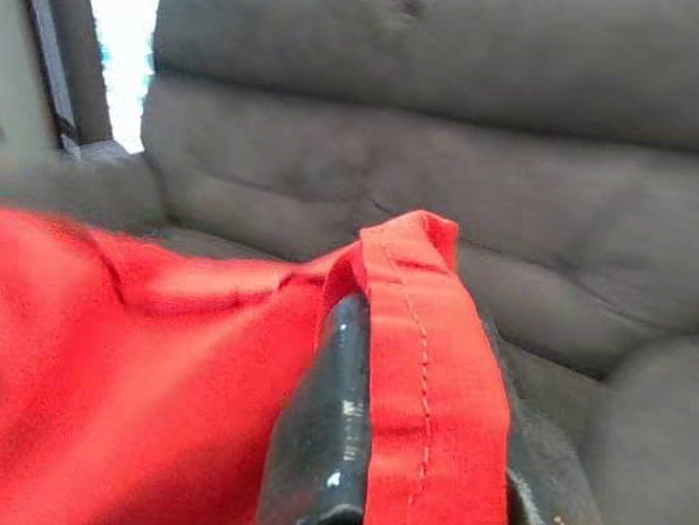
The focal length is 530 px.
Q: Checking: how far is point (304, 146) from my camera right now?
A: 101.7 cm or so.
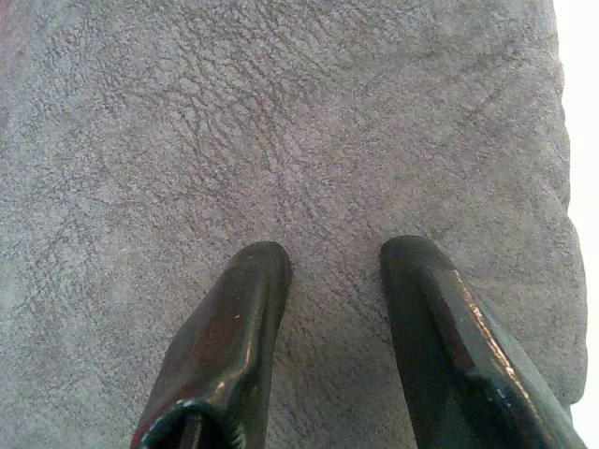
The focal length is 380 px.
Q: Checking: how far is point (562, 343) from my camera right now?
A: 10.3 cm or so.
